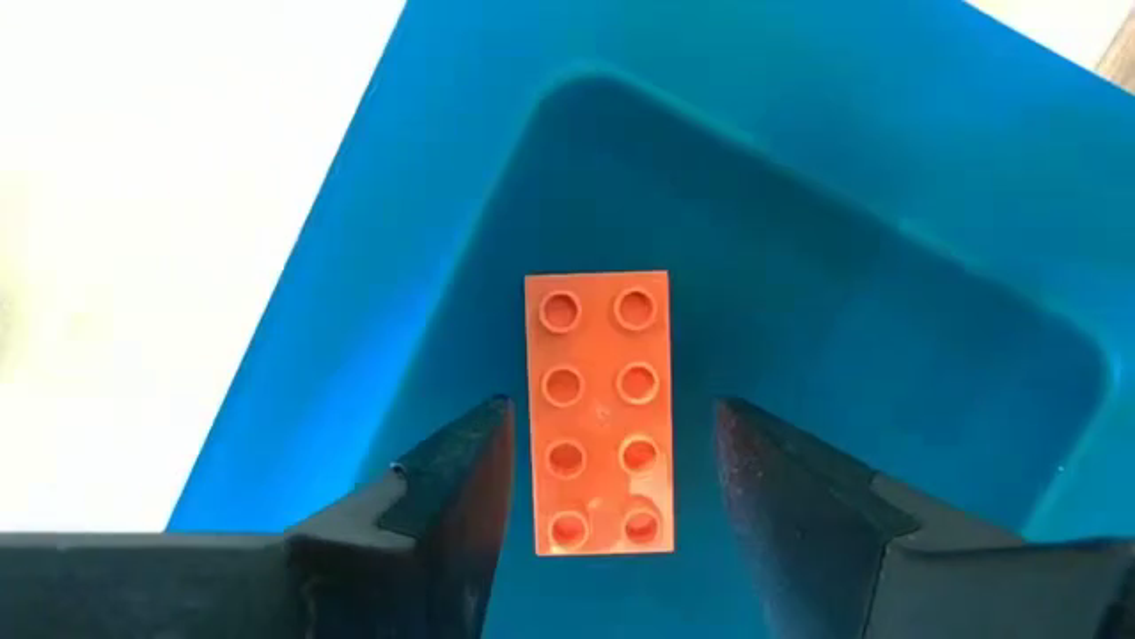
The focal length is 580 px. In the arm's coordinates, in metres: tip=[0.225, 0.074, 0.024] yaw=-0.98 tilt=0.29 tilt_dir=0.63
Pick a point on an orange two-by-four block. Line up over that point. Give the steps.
Orange two-by-four block: pixel (596, 320)
Going straight down, the gripper lands at: (621, 417)
Gap right in the image ~ -0.005 m
Gap up in the image ~ 0.020 m
Image right, in the arm's axes = (cos(yaw), sin(yaw)) = (cos(-0.98), sin(-0.98)) = (0.557, -0.830)
Image up, in the arm's axes = (-sin(yaw), cos(yaw)) = (0.830, 0.557)
Move = gap right * image right + gap up * image up = -0.005 * (0.557, -0.830) + 0.020 * (0.830, 0.557) = (0.014, 0.015) m
New position = tip + move = (0.225, 0.074) + (0.014, 0.015) = (0.239, 0.089) m
Distance to move = sqrt(0.014**2 + 0.015**2) = 0.021 m
Lined up to begin with (within 0.02 m)? 0.021 >= 0.02, so no
